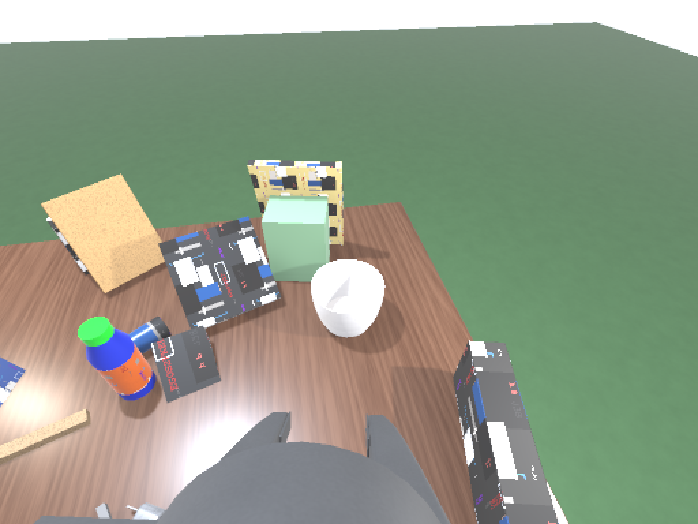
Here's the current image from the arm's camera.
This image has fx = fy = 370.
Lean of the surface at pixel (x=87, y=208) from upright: 30 degrees
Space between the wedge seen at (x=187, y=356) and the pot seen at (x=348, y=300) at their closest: 5.9in
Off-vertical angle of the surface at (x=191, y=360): 63 degrees
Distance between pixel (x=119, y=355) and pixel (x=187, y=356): 3.5in
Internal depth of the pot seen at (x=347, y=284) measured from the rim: 2.6in
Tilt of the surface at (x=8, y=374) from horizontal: 68 degrees
